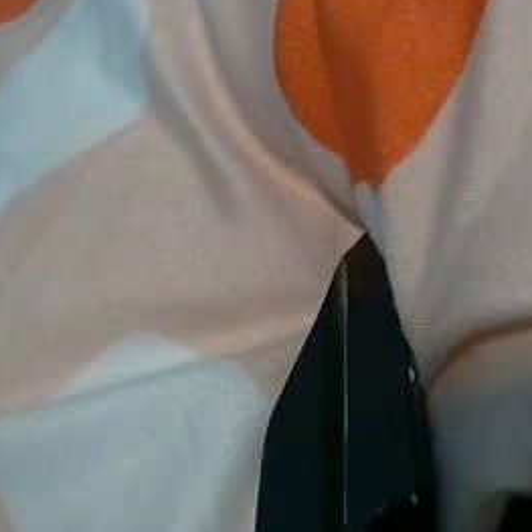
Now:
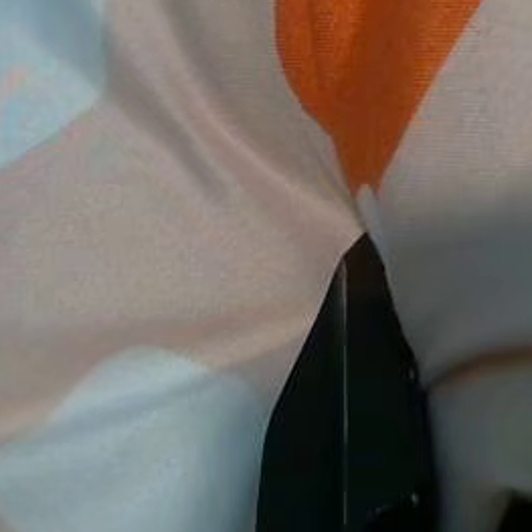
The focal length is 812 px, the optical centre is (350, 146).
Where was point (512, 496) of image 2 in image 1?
on the gripper
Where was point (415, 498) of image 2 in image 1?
on the gripper
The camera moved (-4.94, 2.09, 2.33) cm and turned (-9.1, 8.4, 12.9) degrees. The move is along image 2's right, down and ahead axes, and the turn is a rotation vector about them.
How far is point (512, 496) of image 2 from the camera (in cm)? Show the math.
Same point in image 1: it moves with the camera, so can't triangulate
Depth: about 6.6 cm
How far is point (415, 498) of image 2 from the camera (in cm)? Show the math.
Same point in image 1: it moves with the camera, so can't triangulate
Depth: about 6.6 cm
